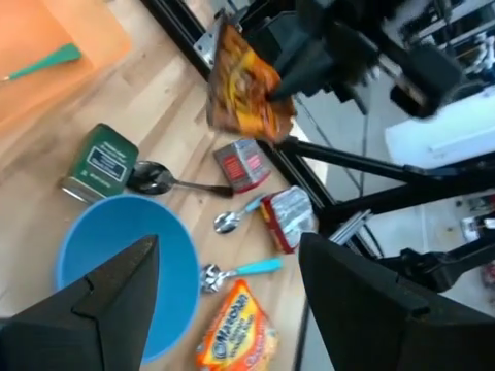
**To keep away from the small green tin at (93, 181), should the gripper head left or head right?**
right

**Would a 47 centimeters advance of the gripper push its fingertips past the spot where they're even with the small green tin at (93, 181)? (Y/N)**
Y.

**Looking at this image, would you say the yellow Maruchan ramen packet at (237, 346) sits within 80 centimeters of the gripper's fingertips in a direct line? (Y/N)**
Y.

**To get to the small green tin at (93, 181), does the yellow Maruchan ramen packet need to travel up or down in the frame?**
up

